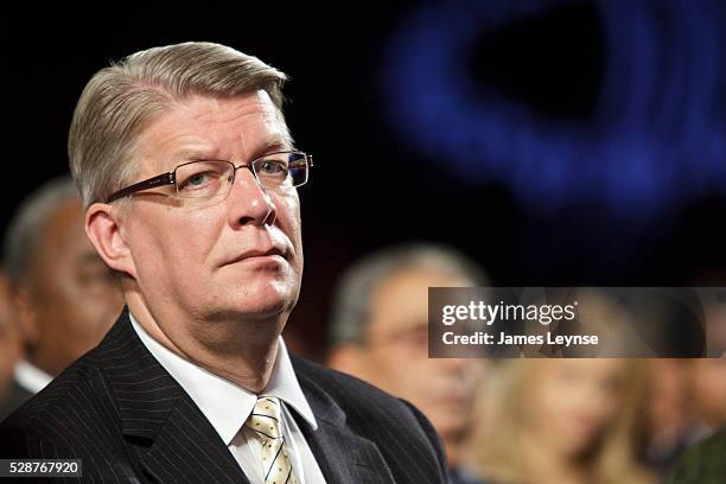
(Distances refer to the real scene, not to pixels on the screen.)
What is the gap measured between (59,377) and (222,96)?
1.88ft

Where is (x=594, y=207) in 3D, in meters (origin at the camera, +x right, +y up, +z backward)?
(0.67, 0.10, -6.20)

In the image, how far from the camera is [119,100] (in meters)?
3.74

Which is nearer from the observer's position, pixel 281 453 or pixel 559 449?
pixel 281 453

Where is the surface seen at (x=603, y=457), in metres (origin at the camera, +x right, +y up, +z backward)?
(0.71, -0.64, -6.36)

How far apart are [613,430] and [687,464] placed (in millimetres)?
245

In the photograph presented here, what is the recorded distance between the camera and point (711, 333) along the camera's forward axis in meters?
6.32

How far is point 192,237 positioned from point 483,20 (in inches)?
106

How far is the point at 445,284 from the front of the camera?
6238 mm

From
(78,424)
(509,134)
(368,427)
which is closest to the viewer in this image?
(78,424)

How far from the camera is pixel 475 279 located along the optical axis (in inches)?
244

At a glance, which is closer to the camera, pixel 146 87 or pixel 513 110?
pixel 146 87

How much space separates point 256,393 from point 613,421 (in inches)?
108

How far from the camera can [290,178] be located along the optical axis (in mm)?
3910

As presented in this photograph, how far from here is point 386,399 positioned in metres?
4.36

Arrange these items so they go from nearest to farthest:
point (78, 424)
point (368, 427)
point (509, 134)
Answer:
1. point (78, 424)
2. point (368, 427)
3. point (509, 134)

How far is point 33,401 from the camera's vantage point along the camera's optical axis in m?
3.67

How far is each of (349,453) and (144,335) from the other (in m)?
0.45

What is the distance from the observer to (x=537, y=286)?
6.17m

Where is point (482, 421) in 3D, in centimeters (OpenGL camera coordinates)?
(35, -53, -627)

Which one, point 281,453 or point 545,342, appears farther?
point 545,342

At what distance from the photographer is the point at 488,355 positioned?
20.4 feet

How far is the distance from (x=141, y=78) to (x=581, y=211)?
104 inches
